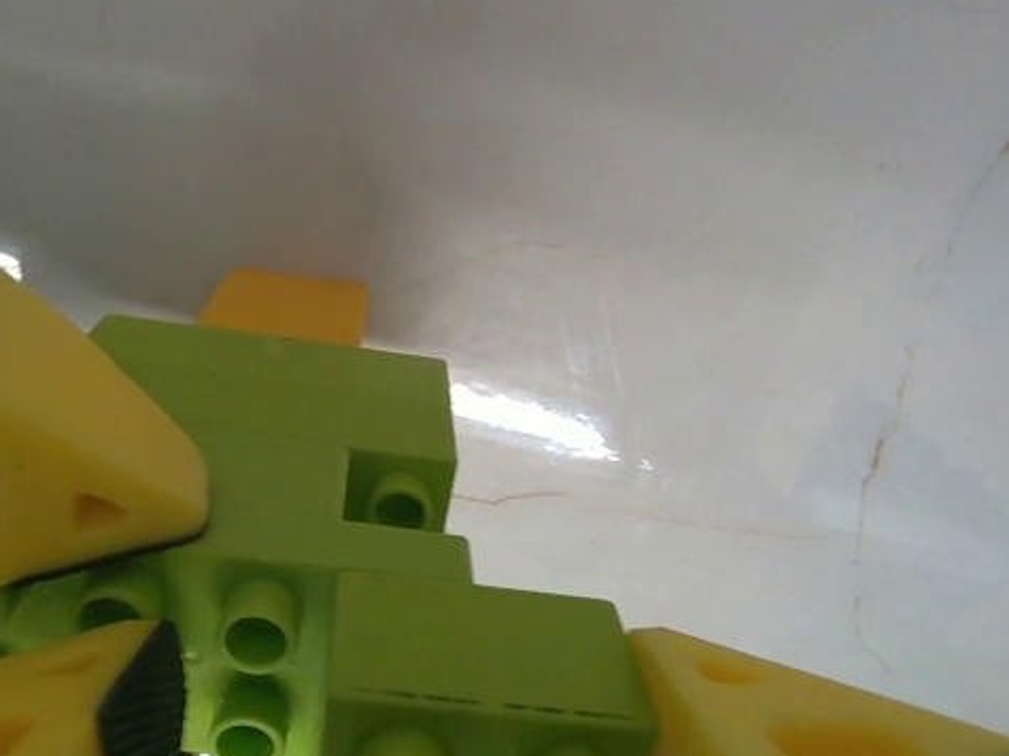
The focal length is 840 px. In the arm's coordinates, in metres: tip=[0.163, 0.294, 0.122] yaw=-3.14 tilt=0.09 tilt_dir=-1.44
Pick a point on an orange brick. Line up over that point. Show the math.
Orange brick: at (281, 304)
Where the gripper would land: (394, 661)
Error right in the picture ≈ -0.024 m
Error up in the picture ≈ 0.014 m
Picture right, in the arm's axes = (cos(yaw), sin(yaw)) = (cos(-3.14), sin(-3.14)) = (-1.000, -0.002)
Picture up, in the arm's axes = (-sin(yaw), cos(yaw)) = (0.002, -1.000)
Move = error right * picture right + error up * picture up = -0.024 * (-1.000, -0.002) + 0.014 * (0.002, -1.000) = (0.024, -0.014) m
New position = tip + move = (0.163, 0.294) + (0.024, -0.014) = (0.187, 0.280) m
Length of the move = sqrt(0.024^2 + (-0.014)^2) = 0.028 m
Lined up before the move (within 0.02 m)? 0.028 >= 0.02, so no
